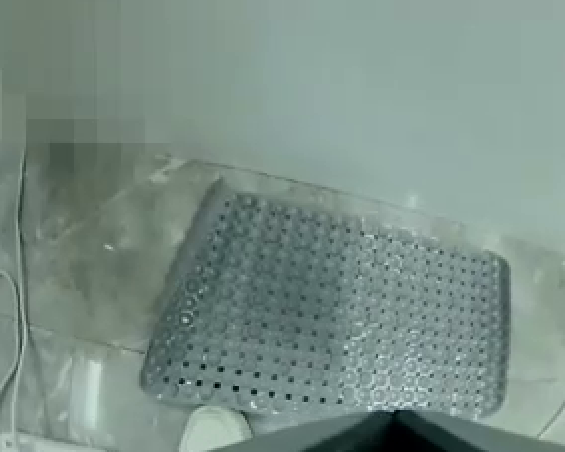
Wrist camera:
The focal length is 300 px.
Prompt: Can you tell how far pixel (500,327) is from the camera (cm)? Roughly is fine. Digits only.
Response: 46

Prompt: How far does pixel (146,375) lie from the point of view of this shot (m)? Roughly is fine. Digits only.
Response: 0.43

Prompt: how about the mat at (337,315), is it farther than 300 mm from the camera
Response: Yes.

